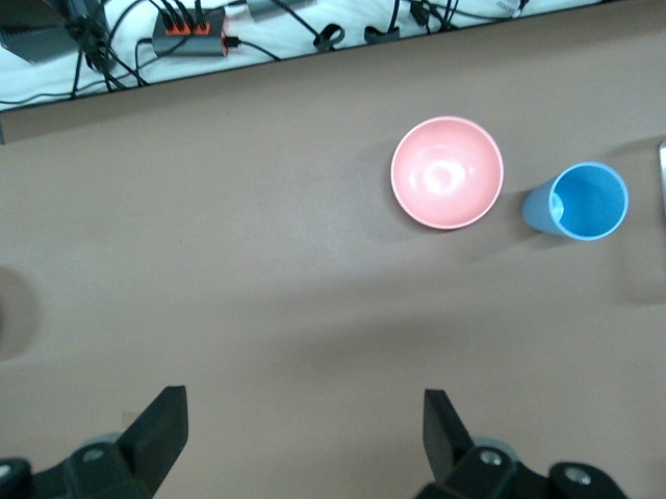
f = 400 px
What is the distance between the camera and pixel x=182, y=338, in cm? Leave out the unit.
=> 56
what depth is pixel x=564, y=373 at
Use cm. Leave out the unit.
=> 54
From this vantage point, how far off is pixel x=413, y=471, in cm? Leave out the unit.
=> 55
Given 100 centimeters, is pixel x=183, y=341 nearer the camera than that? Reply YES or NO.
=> YES
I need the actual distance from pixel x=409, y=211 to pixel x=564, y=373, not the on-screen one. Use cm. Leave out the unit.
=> 31
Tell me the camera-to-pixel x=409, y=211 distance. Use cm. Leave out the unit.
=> 50
